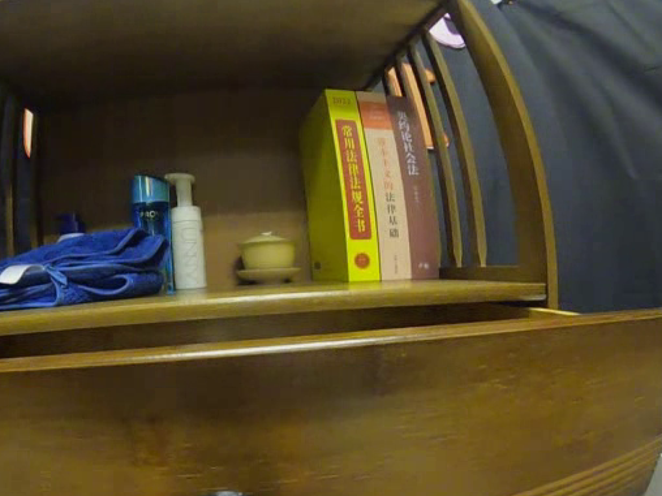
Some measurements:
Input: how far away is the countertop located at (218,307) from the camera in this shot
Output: 10.6in.
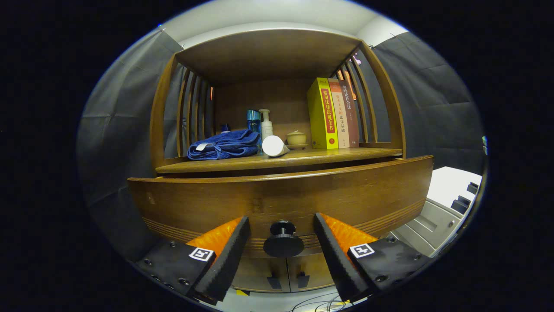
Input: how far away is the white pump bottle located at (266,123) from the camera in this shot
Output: 21.2in.
